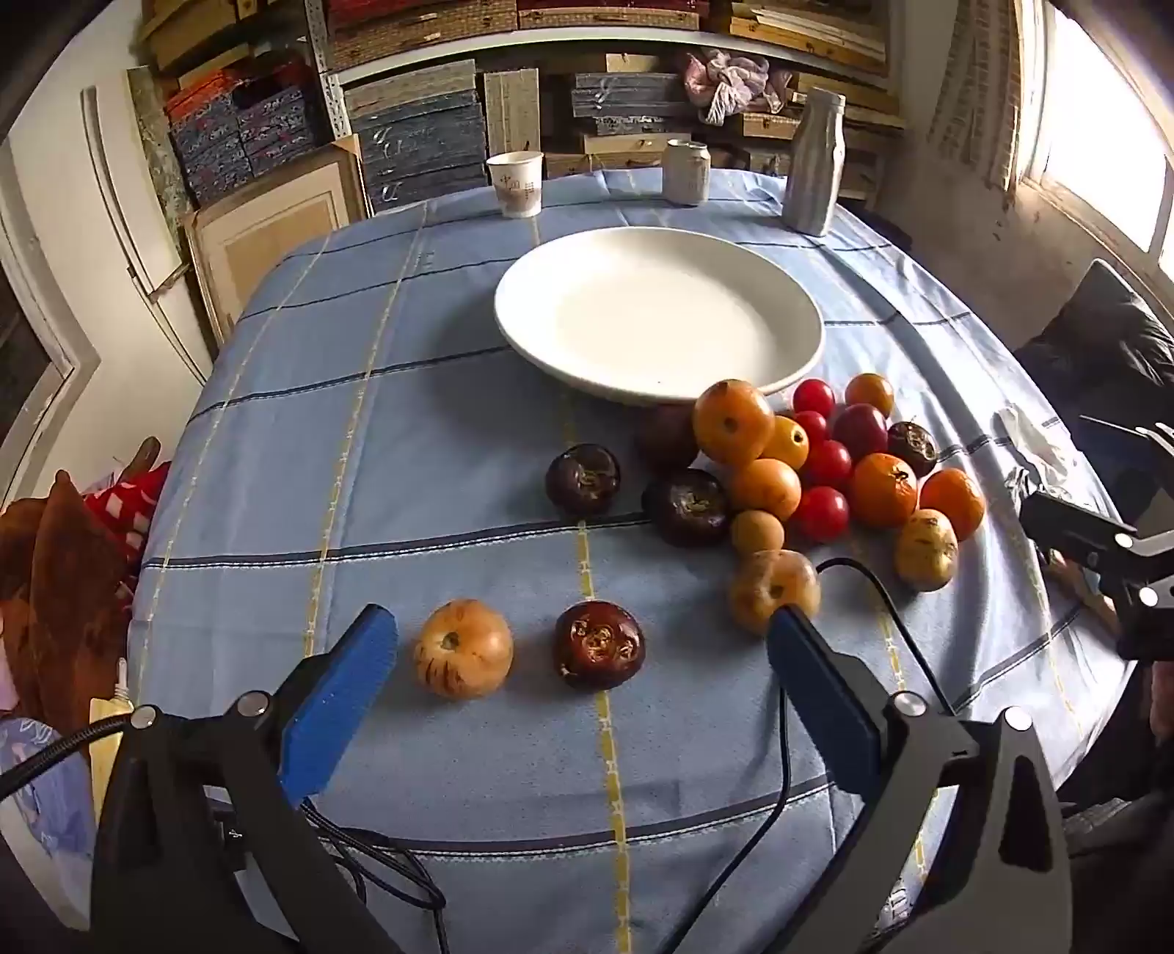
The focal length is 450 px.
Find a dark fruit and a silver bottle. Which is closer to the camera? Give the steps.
Dark fruit: at (599, 644), depth ≈ 18.7 cm
Silver bottle: at (815, 164), depth ≈ 40.2 cm
Comparison: 18.7 < 40.2
Closer to the camera: dark fruit
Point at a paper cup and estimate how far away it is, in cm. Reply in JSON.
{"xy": [516, 184], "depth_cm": 47.0}
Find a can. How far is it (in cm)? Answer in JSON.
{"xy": [688, 171], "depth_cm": 47.6}
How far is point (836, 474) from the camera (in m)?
0.23
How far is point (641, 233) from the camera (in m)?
0.39
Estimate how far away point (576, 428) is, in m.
0.29
